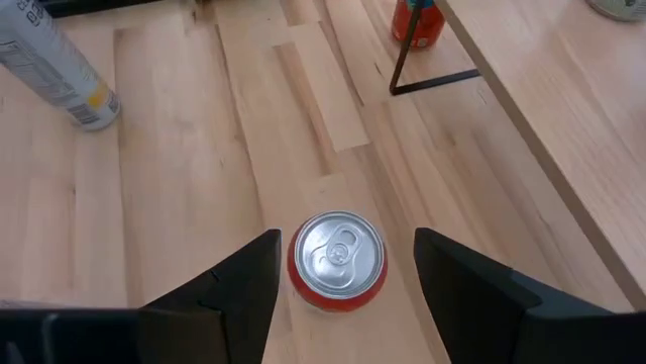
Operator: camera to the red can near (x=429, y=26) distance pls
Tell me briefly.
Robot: From the viewpoint of this photo, the red can near (x=429, y=26) is 15.8 inches away.
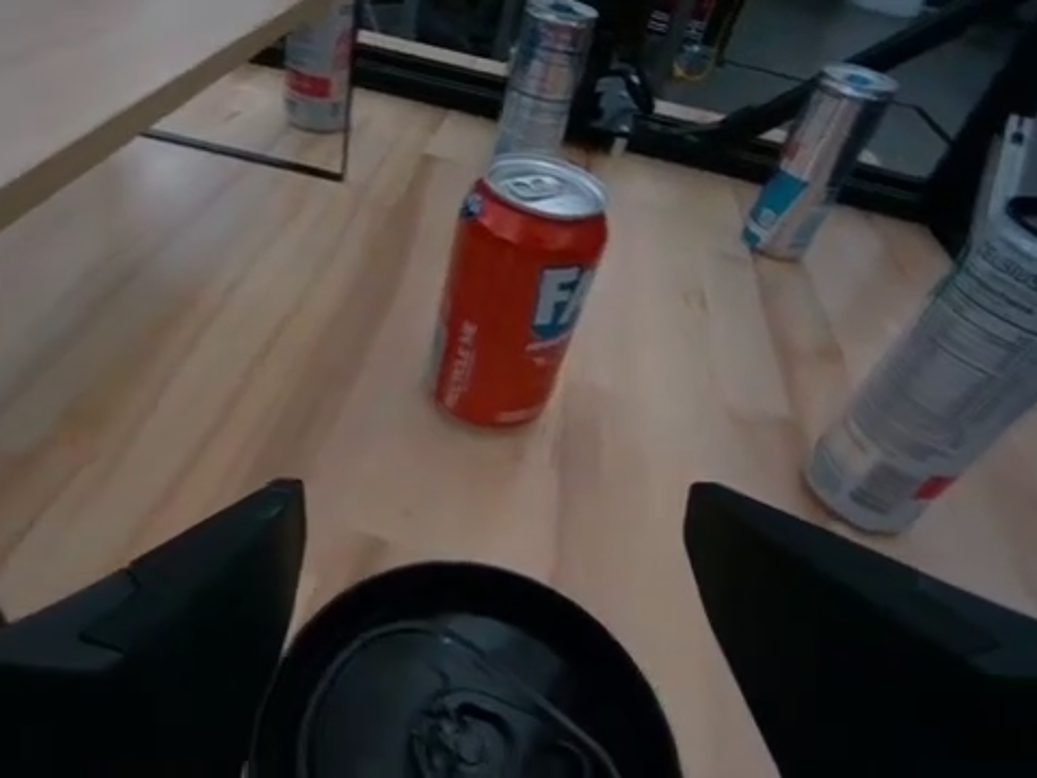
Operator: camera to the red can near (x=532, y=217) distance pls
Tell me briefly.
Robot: From the viewpoint of this photo, the red can near (x=532, y=217) is 11.1 inches away.
